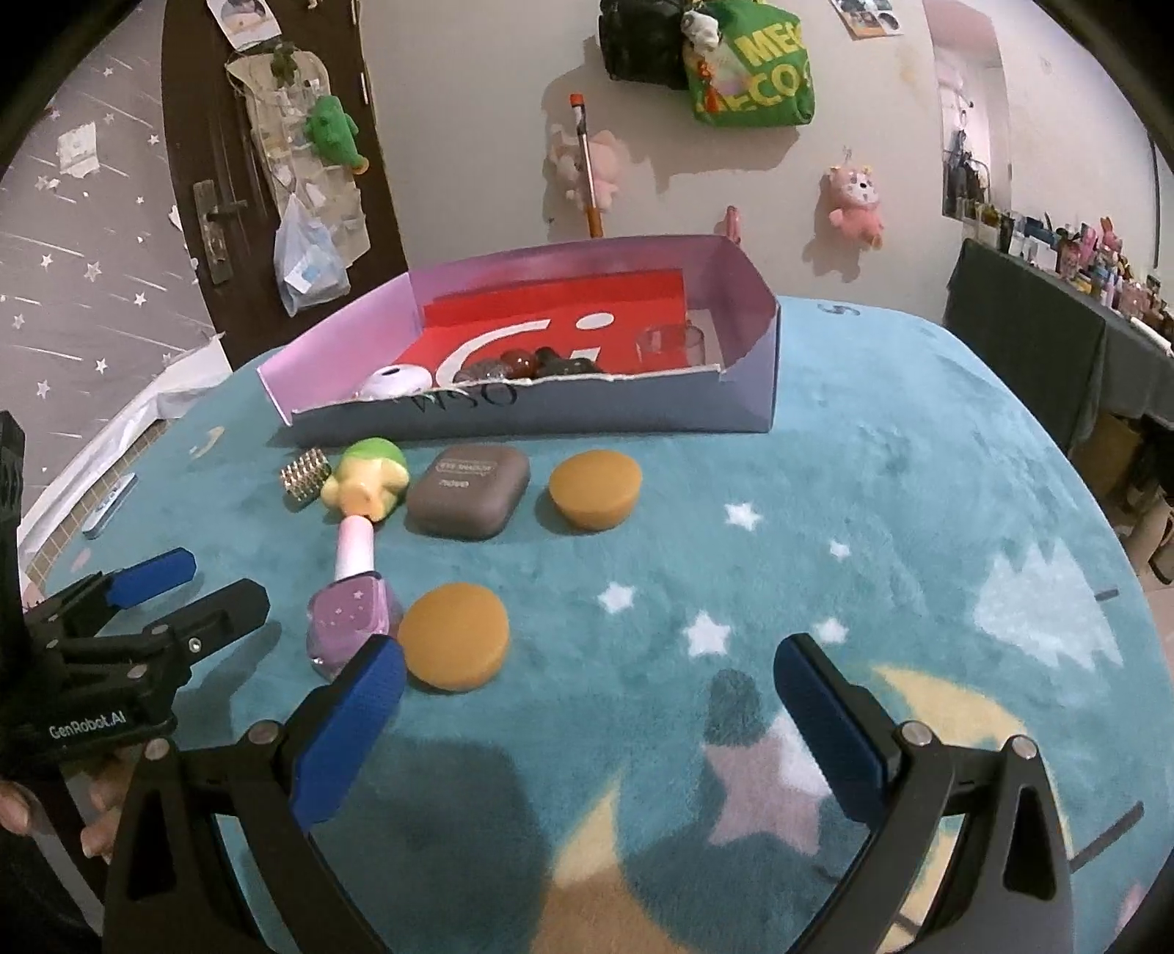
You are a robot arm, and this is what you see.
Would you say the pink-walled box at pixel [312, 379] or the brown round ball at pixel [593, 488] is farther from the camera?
Farther: the pink-walled box
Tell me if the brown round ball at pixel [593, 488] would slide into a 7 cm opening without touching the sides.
Yes
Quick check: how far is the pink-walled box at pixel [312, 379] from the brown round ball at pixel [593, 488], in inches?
approx 9.9 in
